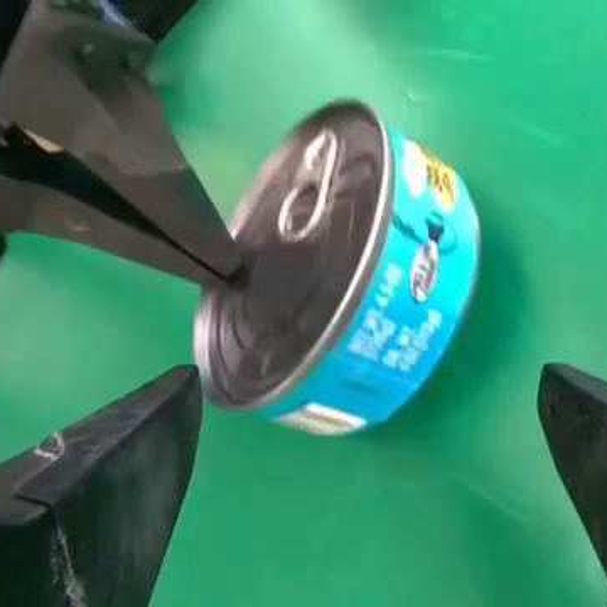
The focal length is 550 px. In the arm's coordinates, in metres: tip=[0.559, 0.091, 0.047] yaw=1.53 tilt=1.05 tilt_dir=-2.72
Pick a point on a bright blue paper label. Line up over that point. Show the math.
Bright blue paper label: at (402, 307)
Where the gripper would land: (477, 440)
Gap right in the image ≈ 0.000 m
Gap up in the image ≈ 0.023 m
Image right, in the arm's axes = (cos(yaw), sin(yaw)) = (cos(1.53), sin(1.53)) = (0.041, 0.999)
Image up, in the arm's axes = (-sin(yaw), cos(yaw)) = (-0.999, 0.041)
Move = gap right × image right + gap up × image up = 0.000 × (0.041, 0.999) + 0.023 × (-0.999, 0.041) = (-0.023, 0.001) m
Goal = tip + move = (0.559, 0.091) + (-0.023, 0.001) = (0.536, 0.092) m
Length of the move = √((-0.023)² + 0.001²) = 0.023 m
Lined up before the move (within 0.02 m)? 0.023 ≥ 0.02, so no
